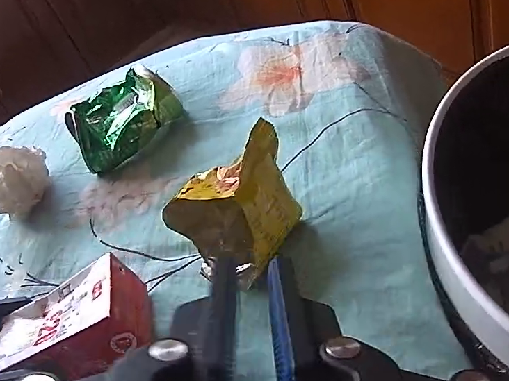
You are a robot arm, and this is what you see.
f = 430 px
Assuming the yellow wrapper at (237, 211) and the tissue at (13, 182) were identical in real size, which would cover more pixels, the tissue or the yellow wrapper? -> the yellow wrapper
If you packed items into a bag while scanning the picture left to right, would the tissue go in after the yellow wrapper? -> no
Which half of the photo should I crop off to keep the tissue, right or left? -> right
